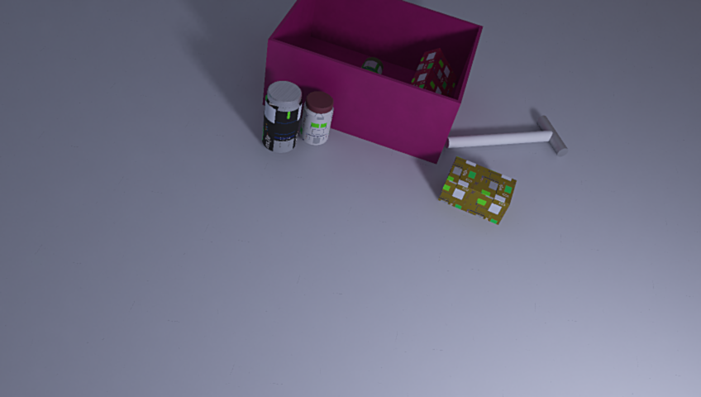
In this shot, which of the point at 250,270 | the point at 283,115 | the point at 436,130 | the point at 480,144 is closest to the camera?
the point at 250,270

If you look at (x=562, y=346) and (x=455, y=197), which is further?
(x=455, y=197)

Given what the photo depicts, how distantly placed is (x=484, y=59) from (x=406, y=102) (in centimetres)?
48.5

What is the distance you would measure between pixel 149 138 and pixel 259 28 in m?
0.464

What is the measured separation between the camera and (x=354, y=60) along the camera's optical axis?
1.481 meters

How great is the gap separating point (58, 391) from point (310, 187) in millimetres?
557

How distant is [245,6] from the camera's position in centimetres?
155.8

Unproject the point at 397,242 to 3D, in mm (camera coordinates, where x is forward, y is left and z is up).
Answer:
(1137, -88, -83)

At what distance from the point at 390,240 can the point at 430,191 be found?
0.163 meters

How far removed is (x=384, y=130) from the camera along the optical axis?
1.272 meters

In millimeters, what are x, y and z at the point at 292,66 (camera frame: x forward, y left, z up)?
(1226, 118, 267)

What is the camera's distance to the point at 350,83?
121.3 centimetres

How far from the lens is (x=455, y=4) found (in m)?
1.746

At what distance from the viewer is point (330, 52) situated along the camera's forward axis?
1.486m

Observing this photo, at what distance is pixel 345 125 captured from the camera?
1294 millimetres

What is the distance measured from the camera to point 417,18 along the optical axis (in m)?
1.395
